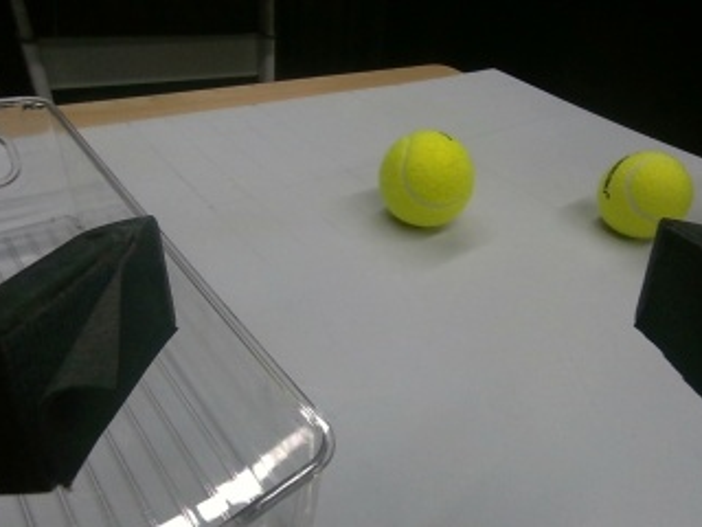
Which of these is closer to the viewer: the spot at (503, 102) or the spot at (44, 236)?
the spot at (44, 236)
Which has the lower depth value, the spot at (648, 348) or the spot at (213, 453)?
the spot at (213, 453)
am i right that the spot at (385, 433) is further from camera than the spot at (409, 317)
no
